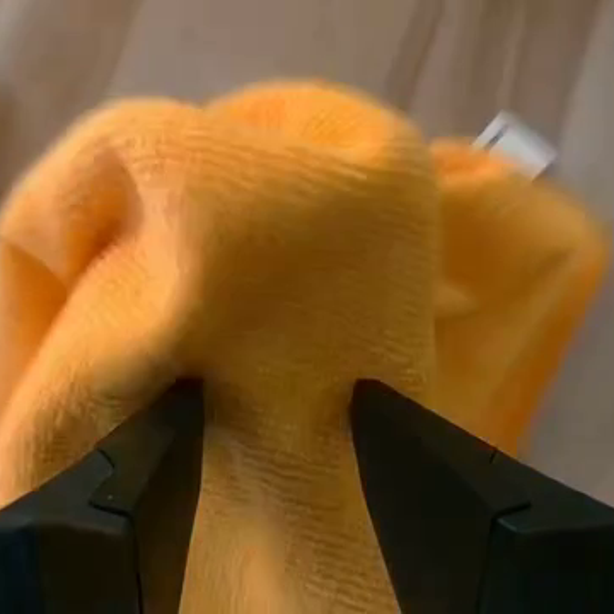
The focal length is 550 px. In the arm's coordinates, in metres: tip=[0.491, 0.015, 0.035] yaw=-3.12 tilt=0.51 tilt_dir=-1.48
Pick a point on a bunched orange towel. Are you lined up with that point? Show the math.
Bunched orange towel: at (265, 292)
Going straight down, the gripper lands at: (285, 408)
Gap right in the image: about -0.005 m
Gap up in the image: about 0.020 m
Image right, in the arm's axes = (cos(yaw), sin(yaw)) = (cos(-3.12), sin(-3.12)) = (-1.000, -0.022)
Image up, in the arm's axes = (-sin(yaw), cos(yaw)) = (0.022, -1.000)
Move = gap right * image right + gap up * image up = -0.005 * (-1.000, -0.022) + 0.020 * (0.022, -1.000) = (0.005, -0.020) m
Goal = tip + move = (0.491, 0.015) + (0.005, -0.020) = (0.496, -0.005) m
Distance to move = sqrt(0.005^2 + (-0.020)^2) = 0.021 m
Lined up (within 0.02 m)? 0.021 >= 0.02, so no
